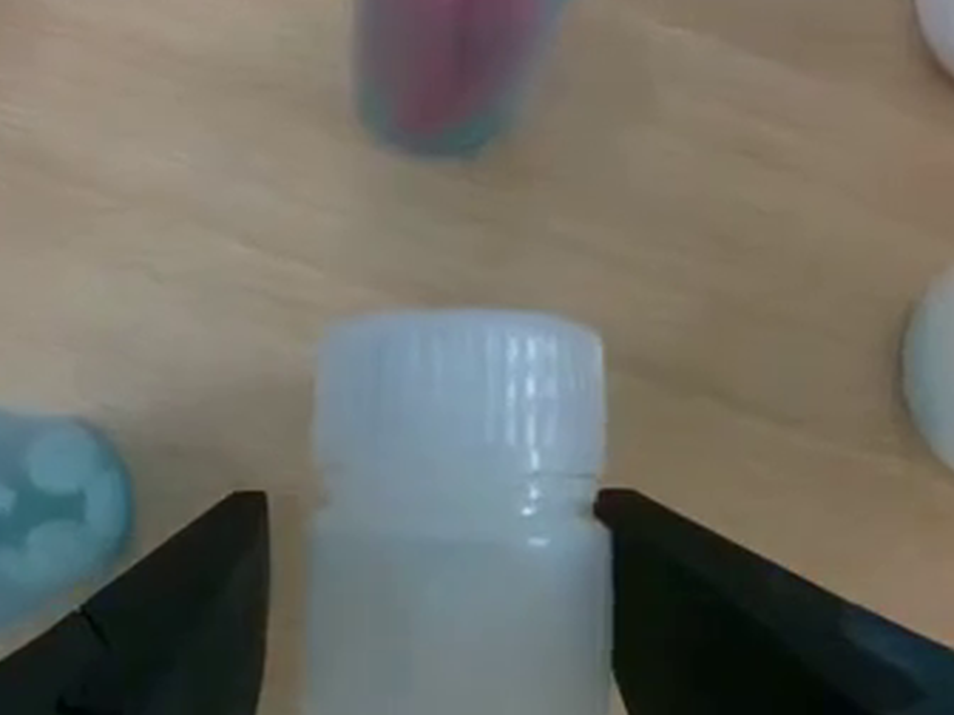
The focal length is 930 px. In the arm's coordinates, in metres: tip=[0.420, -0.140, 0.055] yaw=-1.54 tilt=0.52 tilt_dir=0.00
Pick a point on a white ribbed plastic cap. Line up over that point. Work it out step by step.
White ribbed plastic cap: pixel (461, 390)
Where the gripper would land: (449, 541)
Offset right in the image ≈ -0.002 m
Offset up in the image ≈ 0.014 m
Image right, in the arm's axes = (cos(yaw), sin(yaw)) = (cos(-1.54), sin(-1.54)) = (0.031, -1.000)
Image up, in the arm's axes = (-sin(yaw), cos(yaw)) = (1.000, 0.031)
Move = offset right * image right + offset up * image up = -0.002 * (0.031, -1.000) + 0.014 * (1.000, 0.031) = (0.014, 0.002) m
Target = tip + move = (0.420, -0.140) + (0.014, 0.002) = (0.434, -0.138) m
Length of the move = sqrt(0.014^2 + 0.002^2) = 0.014 m
Lined up already (within 0.02 m)? 0.014 < 0.02, so yes
